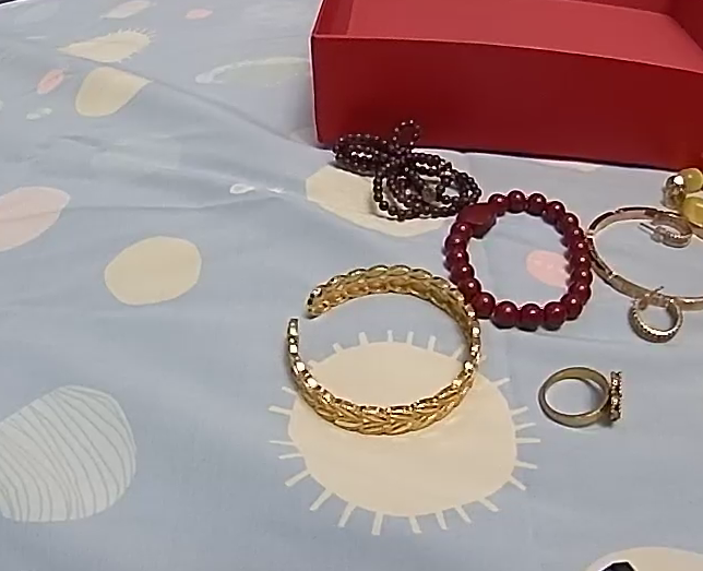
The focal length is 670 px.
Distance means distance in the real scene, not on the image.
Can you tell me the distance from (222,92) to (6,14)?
32.5cm

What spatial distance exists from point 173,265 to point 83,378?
0.054 metres

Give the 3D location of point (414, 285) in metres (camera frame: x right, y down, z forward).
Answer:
(0.020, 0.000, 0.213)

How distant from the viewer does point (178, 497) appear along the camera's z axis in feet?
0.522

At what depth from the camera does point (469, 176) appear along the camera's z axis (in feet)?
0.829

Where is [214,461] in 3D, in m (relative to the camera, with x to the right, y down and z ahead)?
(-0.036, 0.045, 0.168)

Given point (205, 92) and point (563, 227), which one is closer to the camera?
point (563, 227)

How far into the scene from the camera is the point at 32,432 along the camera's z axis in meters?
0.174

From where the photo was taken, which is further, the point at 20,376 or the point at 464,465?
the point at 20,376

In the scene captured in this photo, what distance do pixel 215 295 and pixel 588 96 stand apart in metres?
0.166

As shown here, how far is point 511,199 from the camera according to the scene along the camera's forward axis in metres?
0.248

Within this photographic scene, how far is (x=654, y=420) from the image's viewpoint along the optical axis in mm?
175

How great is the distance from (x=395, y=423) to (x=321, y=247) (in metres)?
0.078

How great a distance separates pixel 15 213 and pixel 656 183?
27.1 cm

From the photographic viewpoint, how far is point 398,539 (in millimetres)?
150

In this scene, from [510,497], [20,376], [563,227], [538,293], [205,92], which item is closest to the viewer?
[510,497]

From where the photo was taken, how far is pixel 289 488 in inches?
6.37

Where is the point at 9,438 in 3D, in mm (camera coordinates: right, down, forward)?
(-98, 42, 172)

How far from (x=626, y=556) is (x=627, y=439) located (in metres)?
0.036

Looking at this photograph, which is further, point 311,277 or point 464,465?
point 311,277

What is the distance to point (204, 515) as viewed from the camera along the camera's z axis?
0.510 feet

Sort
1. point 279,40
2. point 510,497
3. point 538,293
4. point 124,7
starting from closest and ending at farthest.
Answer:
point 510,497
point 538,293
point 279,40
point 124,7

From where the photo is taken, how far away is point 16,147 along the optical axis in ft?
0.995
